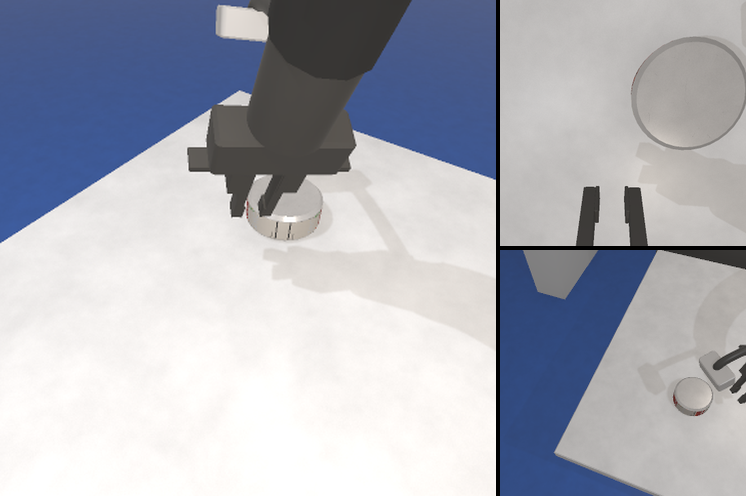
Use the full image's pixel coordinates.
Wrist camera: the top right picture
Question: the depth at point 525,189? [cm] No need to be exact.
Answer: 22

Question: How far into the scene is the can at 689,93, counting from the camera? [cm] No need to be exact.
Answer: 15

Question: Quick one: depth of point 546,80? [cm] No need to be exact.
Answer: 19

